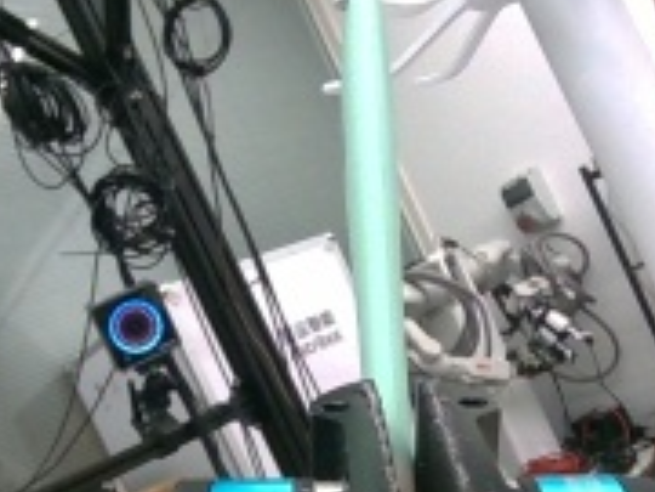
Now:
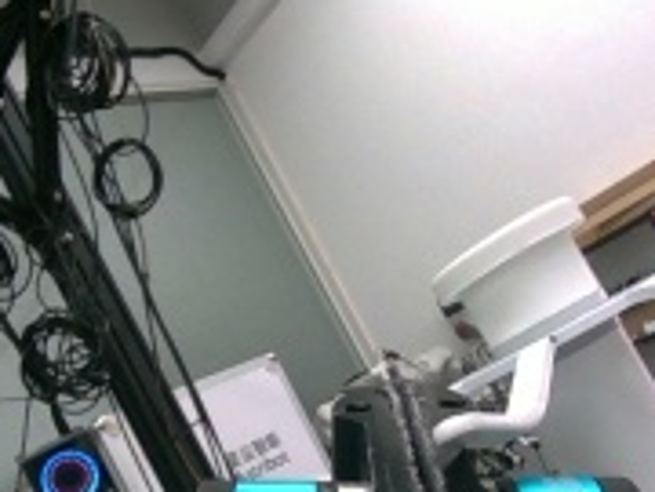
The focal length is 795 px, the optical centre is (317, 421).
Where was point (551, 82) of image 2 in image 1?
out of view
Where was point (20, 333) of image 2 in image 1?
[90, 187]
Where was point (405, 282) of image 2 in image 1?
[468, 169]
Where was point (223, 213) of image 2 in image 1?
[286, 91]
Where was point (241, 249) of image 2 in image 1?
[303, 130]
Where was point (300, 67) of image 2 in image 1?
out of view
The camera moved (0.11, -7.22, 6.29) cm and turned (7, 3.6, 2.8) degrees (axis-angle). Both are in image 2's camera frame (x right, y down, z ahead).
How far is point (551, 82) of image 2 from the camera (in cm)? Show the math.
In image 1: out of view, so can't triangulate
Depth by eye ≈ 284.1 cm
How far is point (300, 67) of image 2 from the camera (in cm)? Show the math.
In image 1: out of view, so can't triangulate
Depth by eye ≈ 353.9 cm
